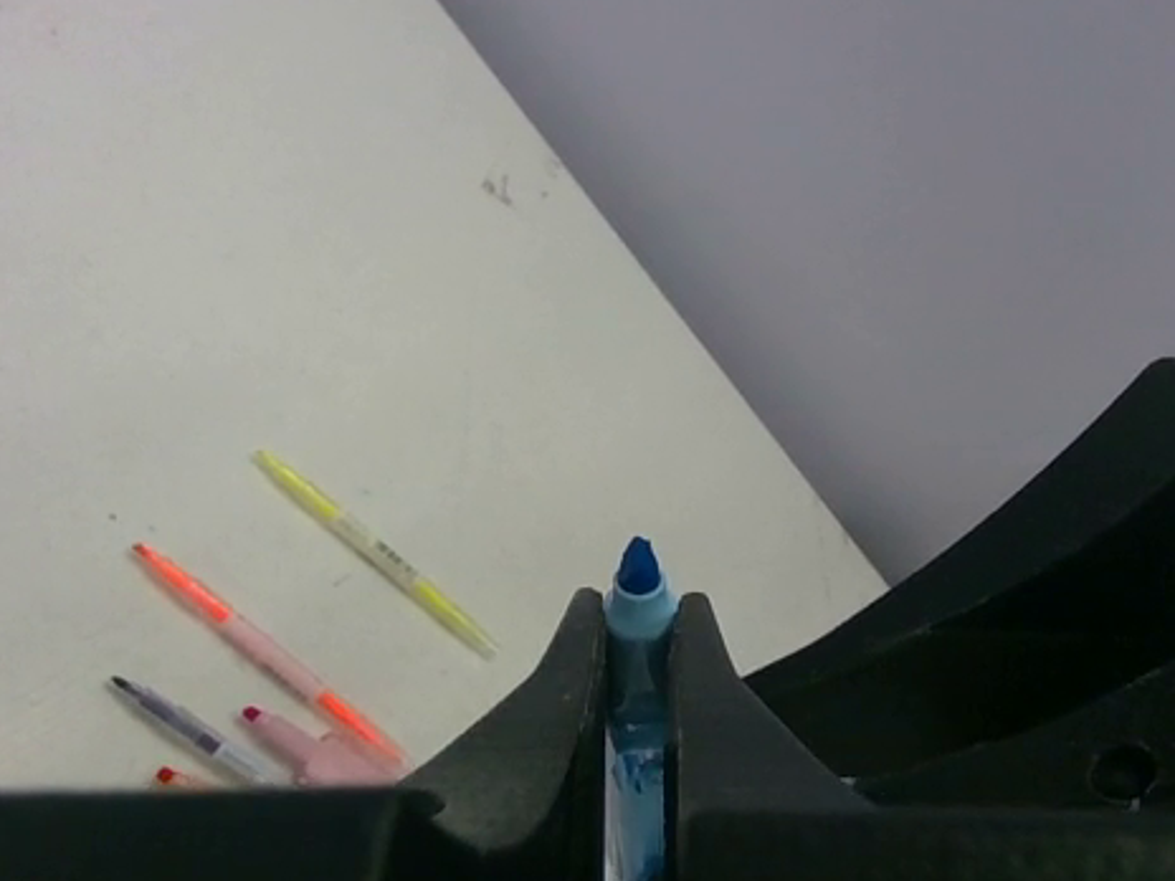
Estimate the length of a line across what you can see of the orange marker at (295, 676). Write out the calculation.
True size ≈ 13.8 cm
Edges: (132, 548), (403, 760)
Apparent size = sqrt((403 - 132)^2 + (760 - 548)^2) = 344 px
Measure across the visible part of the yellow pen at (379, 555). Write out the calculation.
True size ≈ 14.3 cm
Edges: (258, 453), (494, 652)
Apparent size = sqrt((494 - 258)^2 + (652 - 453)^2) = 309 px
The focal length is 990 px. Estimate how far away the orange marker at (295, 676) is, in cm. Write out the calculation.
Depth = focal length * true size / apparent size = 990 * 13.8 / 344 = 39.7 cm
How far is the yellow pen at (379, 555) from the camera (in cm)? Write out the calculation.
Depth = focal length * true size / apparent size = 990 * 14.3 / 309 = 45.8 cm
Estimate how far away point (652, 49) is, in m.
0.746
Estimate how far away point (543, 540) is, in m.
0.548
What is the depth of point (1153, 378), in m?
0.163
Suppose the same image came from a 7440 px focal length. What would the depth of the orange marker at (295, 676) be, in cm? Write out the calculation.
Depth = focal length * true size / apparent size = 7440 * 13.8 / 344 = 298.5 cm
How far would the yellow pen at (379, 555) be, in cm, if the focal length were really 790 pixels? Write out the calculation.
Depth = focal length * true size / apparent size = 790 * 14.3 / 309 = 36.6 cm
